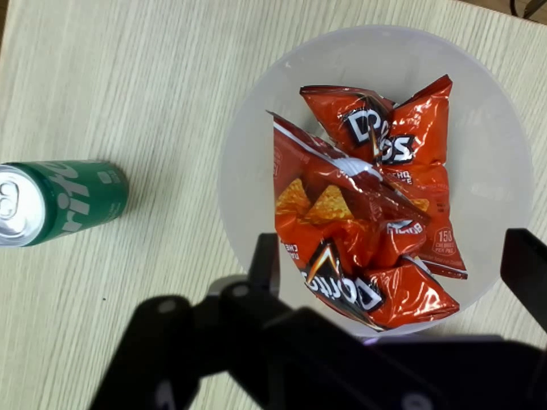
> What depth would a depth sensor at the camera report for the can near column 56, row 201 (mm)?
292
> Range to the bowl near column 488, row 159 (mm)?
322
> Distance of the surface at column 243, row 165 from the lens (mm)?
298
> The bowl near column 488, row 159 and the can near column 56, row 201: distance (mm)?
319
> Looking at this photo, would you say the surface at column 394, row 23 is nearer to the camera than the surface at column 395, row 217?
No.
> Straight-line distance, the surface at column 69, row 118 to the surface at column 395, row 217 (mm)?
302
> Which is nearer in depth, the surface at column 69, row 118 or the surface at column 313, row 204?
surface at column 313, row 204
